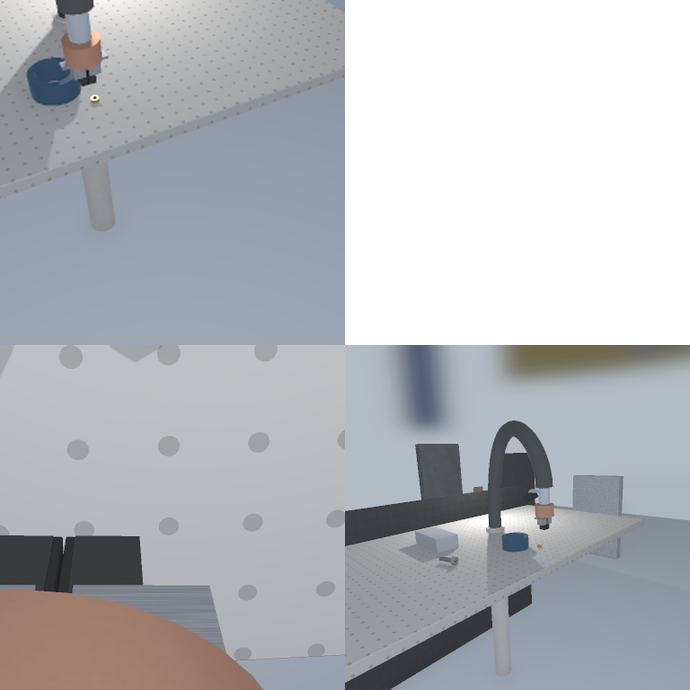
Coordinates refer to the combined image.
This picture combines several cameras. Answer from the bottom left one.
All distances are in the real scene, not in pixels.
How far from pixel (128,414) is pixel (251,668)? Answer in a sentence. -> The vector from pixel (251,668) to pixel (128,414) has a length of 120.0 centimeters.
Depth-wise, pixel (251,668) or pixel (303,481): which comes first? Answer in a sentence. -> Between pixel (251,668) and pixel (303,481), the one more in the foreground is pixel (303,481).
Length of the straight line joining pixel (250,510) and pixel (303,481)? Answer in a sentence. -> A straight line from pixel (250,510) to pixel (303,481) would be 2.2 centimeters long.
What's the distance to pixel (250,510) from the camera position? Answer in a sentence. -> The distance between the lens and pixel (250,510) is 21.6 centimeters.
Give the depth of pixel (128,414) relative to the camera. Answer in a sentence. -> Pixel (128,414) sits 19.5 centimeters from the camera.
the depth at pixel (324,514)? Answer in a sentence. -> From where the picture was taken, pixel (324,514) is about 22.0 centimeters away.
